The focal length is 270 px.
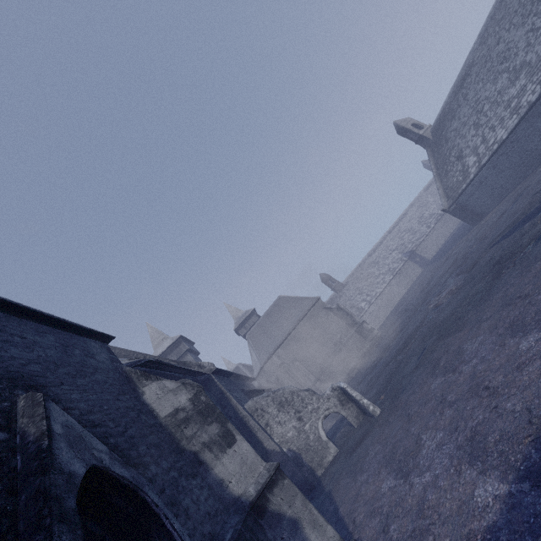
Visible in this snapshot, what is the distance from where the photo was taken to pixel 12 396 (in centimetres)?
339

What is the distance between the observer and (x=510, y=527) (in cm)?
341

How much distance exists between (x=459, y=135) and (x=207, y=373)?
93.1 ft

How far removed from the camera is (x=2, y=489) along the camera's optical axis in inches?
97.1

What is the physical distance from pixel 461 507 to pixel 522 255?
8.98 meters

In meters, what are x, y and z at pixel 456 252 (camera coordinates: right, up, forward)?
(16.83, 1.65, 24.53)

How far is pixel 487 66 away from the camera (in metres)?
20.5

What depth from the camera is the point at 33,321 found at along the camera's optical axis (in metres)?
5.21

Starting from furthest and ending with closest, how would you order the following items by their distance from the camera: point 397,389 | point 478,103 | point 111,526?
point 478,103
point 397,389
point 111,526

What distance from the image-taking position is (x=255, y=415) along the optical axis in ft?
44.7

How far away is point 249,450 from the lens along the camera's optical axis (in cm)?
630

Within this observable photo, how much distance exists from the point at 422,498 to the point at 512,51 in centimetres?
2658

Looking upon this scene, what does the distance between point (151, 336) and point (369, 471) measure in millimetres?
26735

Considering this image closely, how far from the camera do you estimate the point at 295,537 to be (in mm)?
5219

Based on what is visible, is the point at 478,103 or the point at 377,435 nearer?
the point at 377,435

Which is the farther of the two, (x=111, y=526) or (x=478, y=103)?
(x=478, y=103)

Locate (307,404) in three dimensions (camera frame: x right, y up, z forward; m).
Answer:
(1.83, -6.67, 13.47)

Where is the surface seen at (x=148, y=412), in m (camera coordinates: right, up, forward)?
(-2.65, -3.07, 5.87)

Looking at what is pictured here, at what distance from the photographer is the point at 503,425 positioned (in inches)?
185

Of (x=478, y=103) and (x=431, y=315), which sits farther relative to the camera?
(x=478, y=103)

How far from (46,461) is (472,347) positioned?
9740 mm

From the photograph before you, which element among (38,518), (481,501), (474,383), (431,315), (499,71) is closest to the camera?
(38,518)

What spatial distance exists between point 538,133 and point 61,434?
2722 centimetres
